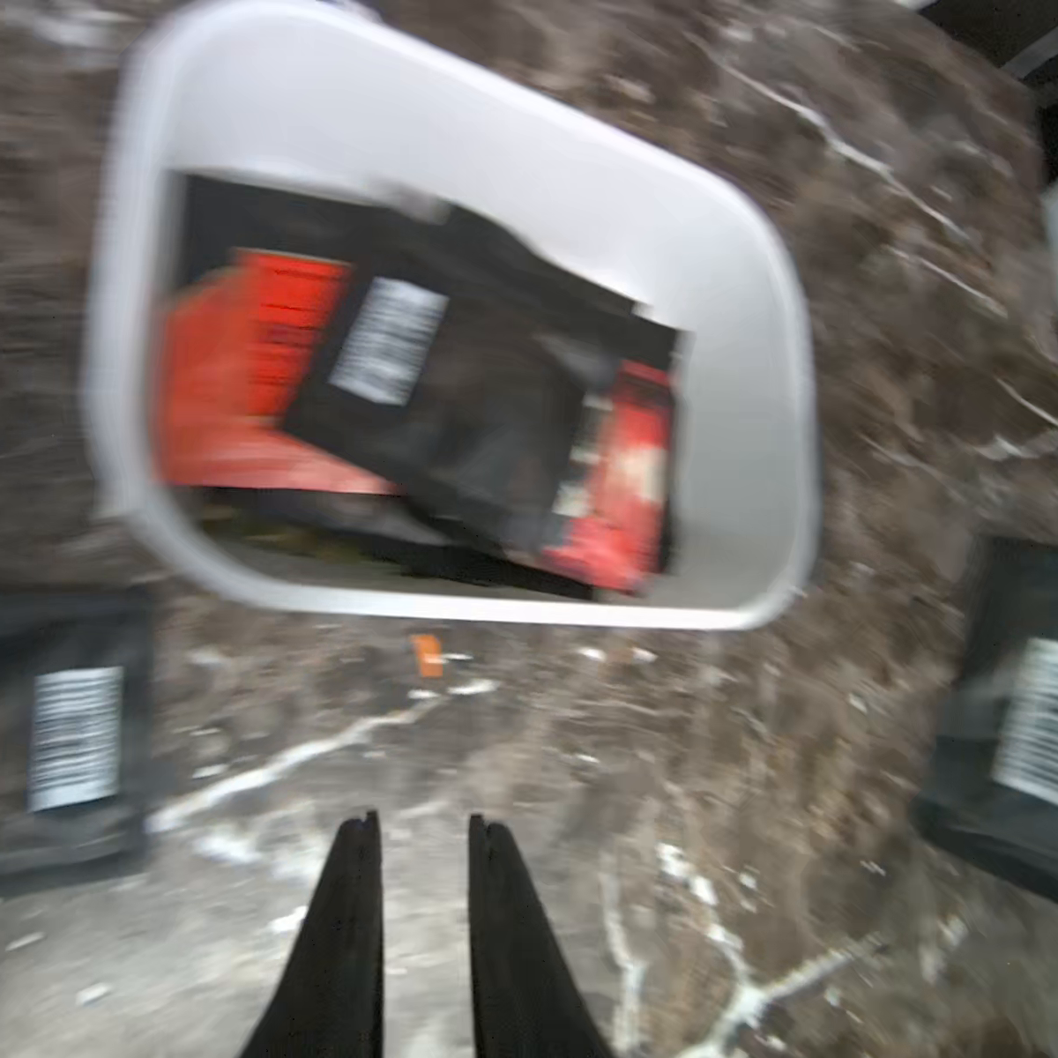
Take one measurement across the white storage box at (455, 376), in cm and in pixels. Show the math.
Actual size ~ 17.5 cm
Edge pixels: (440, 618), (476, 66)
Size in the image = sqrt((476 - 440)**2 + (618 - 66)**2) = 553 px
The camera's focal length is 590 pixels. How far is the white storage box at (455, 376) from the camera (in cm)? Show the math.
Depth = focal length * actual size / size in the image = 590 * 17.5 / 553 = 18.7 cm
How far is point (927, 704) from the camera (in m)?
0.346
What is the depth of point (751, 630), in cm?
29.7
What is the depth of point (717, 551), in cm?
23.4
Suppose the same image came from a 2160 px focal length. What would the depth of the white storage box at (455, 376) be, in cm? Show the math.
Depth = focal length * actual size / size in the image = 2160 * 17.5 / 553 = 68.4 cm
